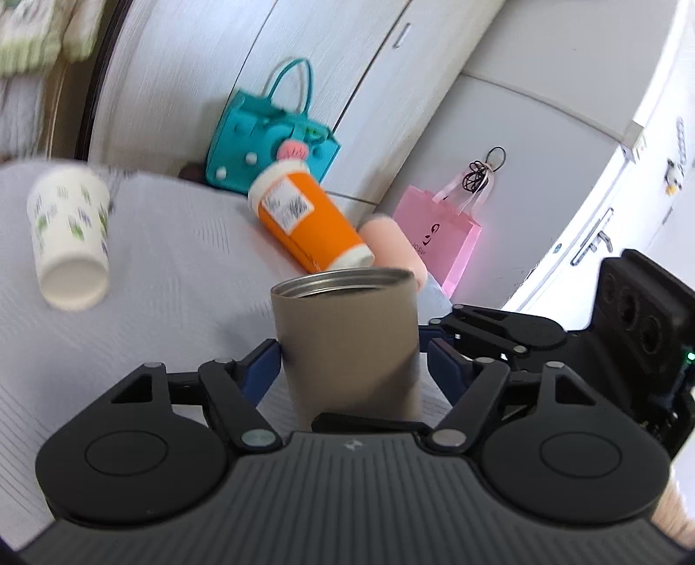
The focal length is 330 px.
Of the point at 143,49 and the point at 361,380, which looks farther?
the point at 143,49

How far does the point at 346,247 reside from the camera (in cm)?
30.2

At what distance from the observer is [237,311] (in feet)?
0.797

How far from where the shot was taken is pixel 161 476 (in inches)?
1.67

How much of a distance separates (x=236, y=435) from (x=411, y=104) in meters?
1.154

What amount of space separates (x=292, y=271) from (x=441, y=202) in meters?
0.755

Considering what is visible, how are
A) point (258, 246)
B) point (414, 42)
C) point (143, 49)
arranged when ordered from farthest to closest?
point (414, 42), point (143, 49), point (258, 246)

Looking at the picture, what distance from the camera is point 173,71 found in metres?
0.603

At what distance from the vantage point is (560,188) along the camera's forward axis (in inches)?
28.12

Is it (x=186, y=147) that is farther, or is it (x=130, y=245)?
(x=186, y=147)

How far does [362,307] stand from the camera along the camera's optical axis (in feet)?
0.410

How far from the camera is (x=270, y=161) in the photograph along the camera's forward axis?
0.719 metres

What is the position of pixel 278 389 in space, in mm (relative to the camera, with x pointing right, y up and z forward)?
(-49, -83, 205)

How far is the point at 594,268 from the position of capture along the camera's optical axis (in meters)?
0.865

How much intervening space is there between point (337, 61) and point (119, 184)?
754 millimetres

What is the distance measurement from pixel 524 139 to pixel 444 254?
437mm

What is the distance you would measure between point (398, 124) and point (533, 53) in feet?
1.857

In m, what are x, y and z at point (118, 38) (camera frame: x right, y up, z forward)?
(-0.551, 0.541, 0.463)

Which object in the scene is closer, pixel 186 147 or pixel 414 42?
pixel 186 147

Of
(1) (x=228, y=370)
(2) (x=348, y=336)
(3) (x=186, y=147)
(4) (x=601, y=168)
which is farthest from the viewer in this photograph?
(3) (x=186, y=147)

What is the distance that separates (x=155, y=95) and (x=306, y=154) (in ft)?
1.425

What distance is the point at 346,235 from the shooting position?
1.019ft

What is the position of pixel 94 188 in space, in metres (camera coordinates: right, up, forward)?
(-0.181, 0.055, 0.170)
